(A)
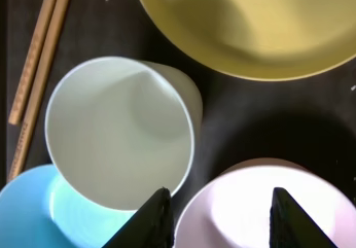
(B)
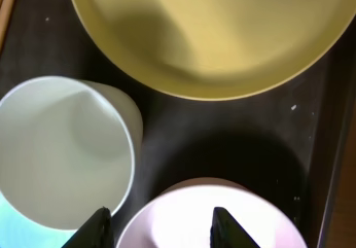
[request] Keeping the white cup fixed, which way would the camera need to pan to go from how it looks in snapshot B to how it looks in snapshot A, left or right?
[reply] Left.
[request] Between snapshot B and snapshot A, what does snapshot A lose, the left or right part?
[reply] Right.
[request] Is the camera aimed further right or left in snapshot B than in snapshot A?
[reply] Right.
